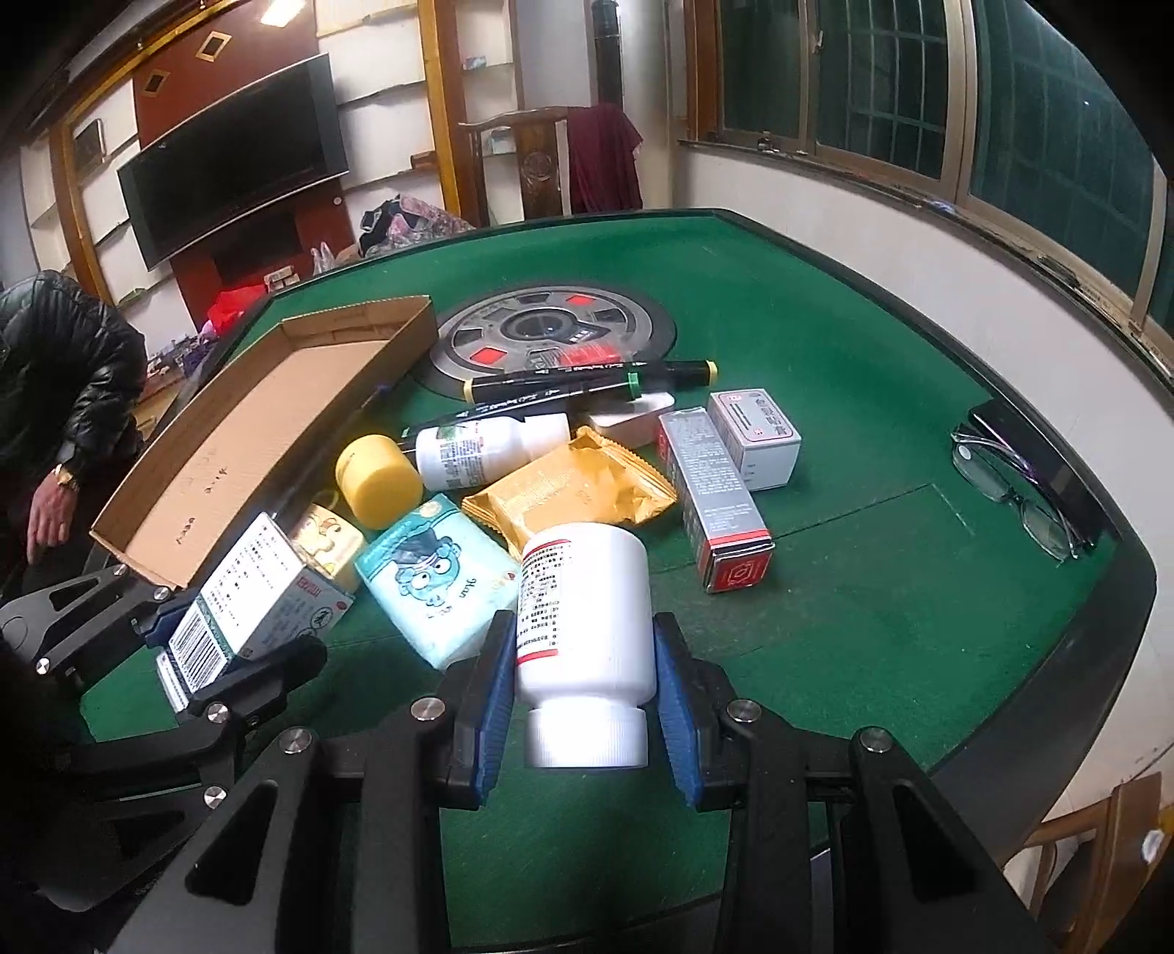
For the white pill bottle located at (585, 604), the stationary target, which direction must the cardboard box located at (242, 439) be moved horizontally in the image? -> right
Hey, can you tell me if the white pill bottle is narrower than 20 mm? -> no
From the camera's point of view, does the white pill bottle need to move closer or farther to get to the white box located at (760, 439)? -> farther
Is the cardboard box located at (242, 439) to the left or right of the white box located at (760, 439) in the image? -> left
